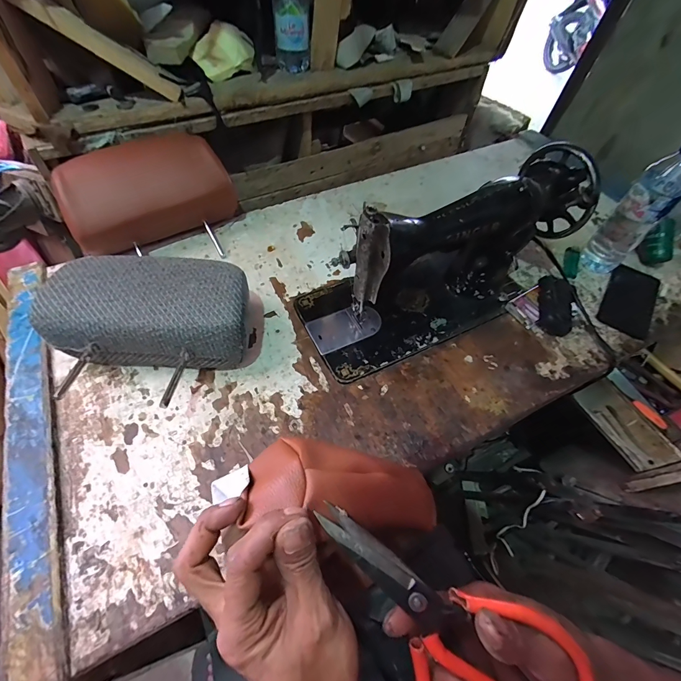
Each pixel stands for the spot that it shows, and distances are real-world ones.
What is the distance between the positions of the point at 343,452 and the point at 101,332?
0.347 meters

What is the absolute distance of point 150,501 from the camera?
394 millimetres

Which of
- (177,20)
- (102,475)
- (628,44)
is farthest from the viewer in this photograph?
(628,44)

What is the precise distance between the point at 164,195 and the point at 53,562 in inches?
20.38

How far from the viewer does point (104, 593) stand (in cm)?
34.5

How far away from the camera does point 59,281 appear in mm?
436

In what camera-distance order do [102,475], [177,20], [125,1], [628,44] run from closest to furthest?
[102,475], [125,1], [177,20], [628,44]

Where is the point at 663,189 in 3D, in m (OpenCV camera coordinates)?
(0.503, -0.235, 0.543)

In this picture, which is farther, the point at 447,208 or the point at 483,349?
the point at 483,349

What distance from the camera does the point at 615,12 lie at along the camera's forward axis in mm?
722

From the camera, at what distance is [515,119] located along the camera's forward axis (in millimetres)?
1040

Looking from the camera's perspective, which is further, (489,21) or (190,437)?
(489,21)

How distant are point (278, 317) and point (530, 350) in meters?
0.400

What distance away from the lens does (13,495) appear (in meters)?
0.387

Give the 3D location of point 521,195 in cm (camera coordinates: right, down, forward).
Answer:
(24.5, -19.6, 47.1)

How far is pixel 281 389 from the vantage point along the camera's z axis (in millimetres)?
485

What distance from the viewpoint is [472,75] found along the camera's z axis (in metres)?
0.805

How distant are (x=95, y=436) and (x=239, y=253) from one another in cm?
36.1

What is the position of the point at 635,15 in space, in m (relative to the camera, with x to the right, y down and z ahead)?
(0.611, -0.674, 0.723)

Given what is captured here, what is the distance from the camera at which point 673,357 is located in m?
0.679

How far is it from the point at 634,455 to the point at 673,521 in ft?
0.415

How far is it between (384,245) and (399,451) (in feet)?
0.843

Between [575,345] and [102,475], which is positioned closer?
[102,475]
